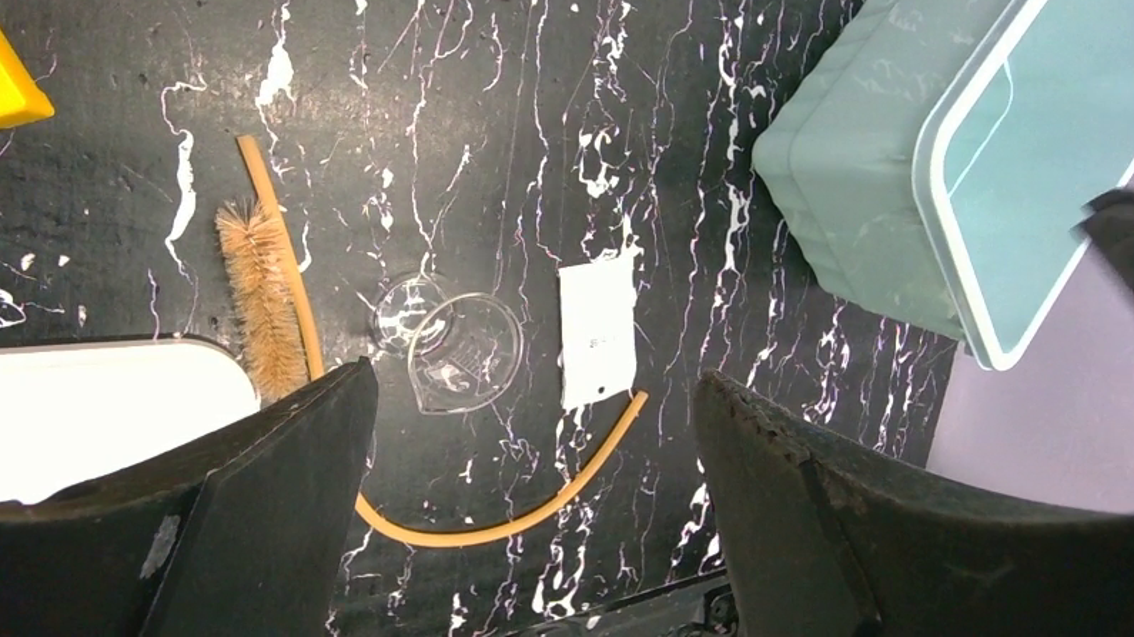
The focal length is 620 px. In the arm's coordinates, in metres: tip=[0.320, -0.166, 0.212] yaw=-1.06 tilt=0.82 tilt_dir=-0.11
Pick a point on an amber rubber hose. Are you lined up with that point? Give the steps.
Amber rubber hose: pixel (502, 530)
Where the gripper would land if lowered vertically: (327, 257)
Offset right in the picture ≈ 0.098 m
Offset up in the picture ≈ -0.190 m
Picture right, in the arm's axes = (cos(yaw), sin(yaw)) = (cos(-1.06), sin(-1.06)) = (0.489, -0.872)
Picture up, in the arm's axes = (-sin(yaw), cos(yaw)) = (0.872, 0.489)
Move = offset right × picture right + offset up × picture up = 0.098 × (0.489, -0.872) + (-0.190) × (0.872, 0.489) = (-0.118, -0.178) m
Goal = tip + move = (0.320, -0.166) + (-0.118, -0.178) = (0.202, -0.344) m
Length of the move = √((-0.118)² + (-0.178)²) = 0.214 m
Lined up (within 0.02 m)? 0.214 ≥ 0.02, so no
